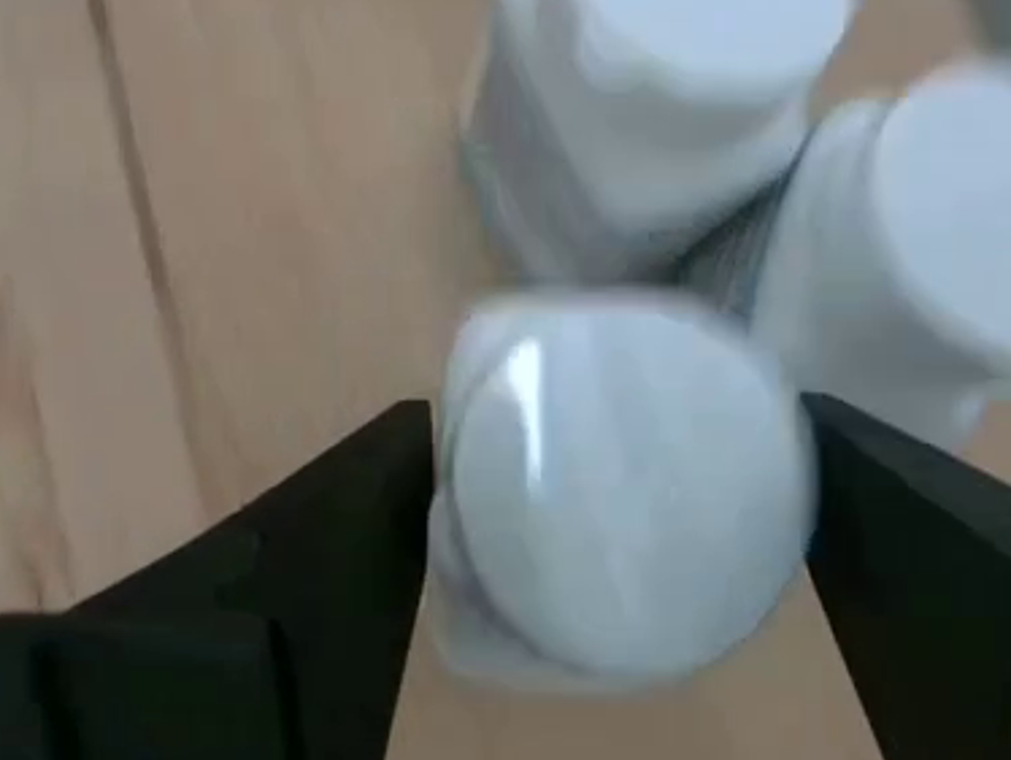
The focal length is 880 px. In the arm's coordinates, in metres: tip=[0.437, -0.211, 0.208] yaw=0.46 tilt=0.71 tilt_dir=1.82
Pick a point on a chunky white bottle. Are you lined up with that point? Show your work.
Chunky white bottle: pixel (623, 499)
Spot straight below the gripper: (611, 439)
Gap right in the picture: about -0.004 m
Gap up in the picture: about -0.009 m
Picture right, in the arm's axes = (cos(yaw), sin(yaw)) = (cos(0.46), sin(0.46)) = (0.896, 0.444)
Picture up, in the arm's axes = (-sin(yaw), cos(yaw)) = (-0.444, 0.896)
Move = gap right * picture right + gap up * picture up = -0.004 * (0.896, 0.444) + (-0.009) * (-0.444, 0.896) = (0.000, -0.010) m
New position = tip + move = (0.437, -0.211) + (0.000, -0.010) = (0.437, -0.221) m
Length of the move = sqrt(0.000^2 + (-0.010)^2) = 0.010 m
Lined up (within 0.02 m)? 0.010 < 0.02, so yes
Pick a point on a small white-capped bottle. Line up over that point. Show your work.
Small white-capped bottle: pixel (942, 266)
Spot straight below the gripper: (611, 439)
Gap right in the picture: about 0.041 m
Gap up in the picture: about 0.022 m
Picture right, in the arm's axes = (cos(yaw), sin(yaw)) = (cos(0.46), sin(0.46)) = (0.896, 0.444)
Picture up, in the arm's axes = (-sin(yaw), cos(yaw)) = (-0.444, 0.896)
Move = gap right * picture right + gap up * picture up = 0.041 * (0.896, 0.444) + 0.022 * (-0.444, 0.896) = (0.027, 0.038) m
New position = tip + move = (0.437, -0.211) + (0.027, 0.038) = (0.464, -0.173) m
Length of the move = sqrt(0.027^2 + 0.038^2) = 0.047 m
Lined up before moving (within 0.02 m)? 0.047 >= 0.02, so no
